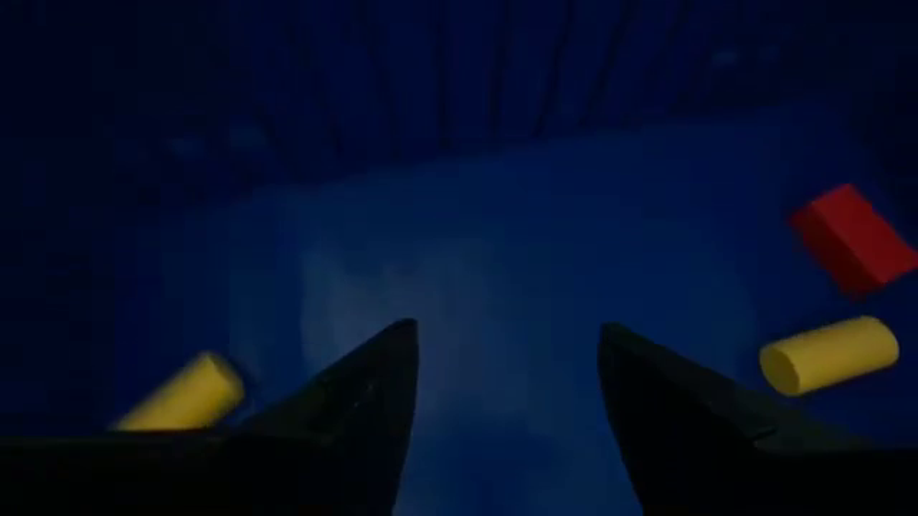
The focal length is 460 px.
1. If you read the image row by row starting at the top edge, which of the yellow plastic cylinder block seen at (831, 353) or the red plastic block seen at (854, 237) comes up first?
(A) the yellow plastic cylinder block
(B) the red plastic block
B
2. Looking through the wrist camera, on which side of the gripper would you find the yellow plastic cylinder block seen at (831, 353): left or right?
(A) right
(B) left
A
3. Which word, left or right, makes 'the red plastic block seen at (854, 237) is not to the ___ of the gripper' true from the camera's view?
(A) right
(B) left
B
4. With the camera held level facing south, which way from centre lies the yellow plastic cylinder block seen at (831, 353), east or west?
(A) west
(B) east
A
